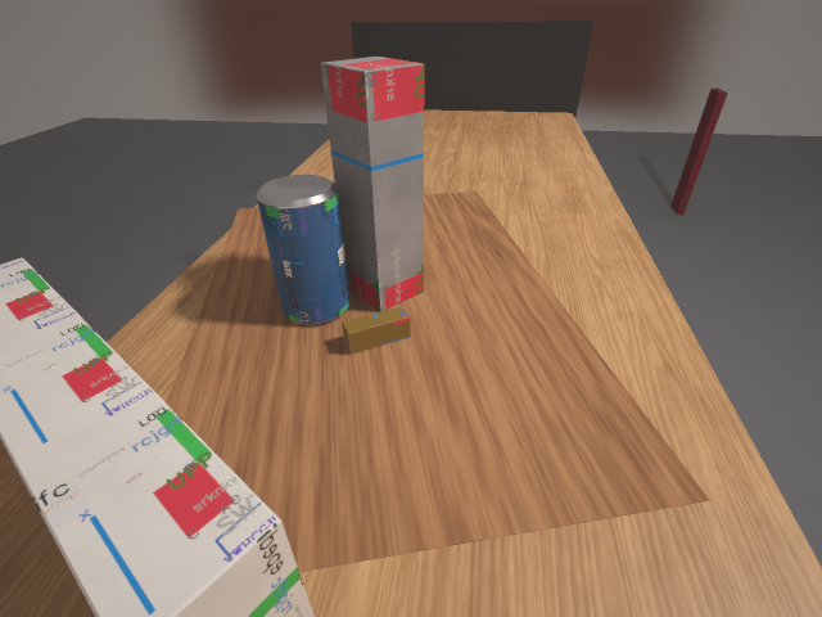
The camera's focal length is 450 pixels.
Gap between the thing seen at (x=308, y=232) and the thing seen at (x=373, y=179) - 0.010 m
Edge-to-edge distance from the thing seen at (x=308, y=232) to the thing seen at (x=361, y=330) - 0.031 m
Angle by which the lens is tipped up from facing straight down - 54°
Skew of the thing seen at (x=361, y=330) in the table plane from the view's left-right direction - 24°
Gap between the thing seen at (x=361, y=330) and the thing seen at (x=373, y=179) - 0.028 m
